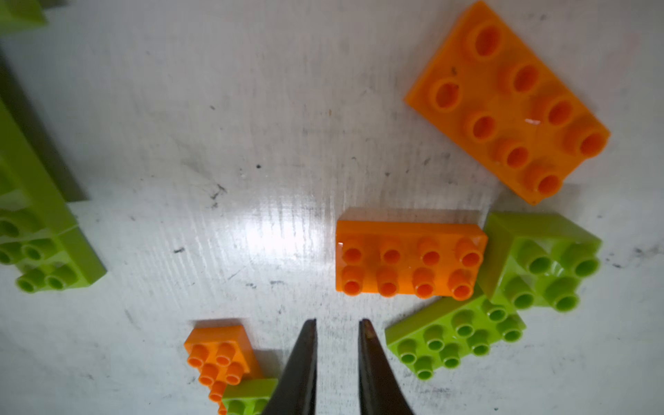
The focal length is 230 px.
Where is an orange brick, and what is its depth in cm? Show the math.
Pixel: (487, 92)
Edge pixels: (440, 48), (571, 171)
Size in the image = √((571 - 440)² + (171 - 48)²) = 180 px
True size ≈ 6.4 cm
Depth = focal length × true size / size in the image = 230 × 6.4 / 180 = 8.2 cm
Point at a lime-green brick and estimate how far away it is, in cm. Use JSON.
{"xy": [245, 399], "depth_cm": 13.5}
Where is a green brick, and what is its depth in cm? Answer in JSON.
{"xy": [540, 254], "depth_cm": 8.4}
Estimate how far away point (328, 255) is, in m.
0.12
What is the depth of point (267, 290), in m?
0.13
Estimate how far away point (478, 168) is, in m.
0.10
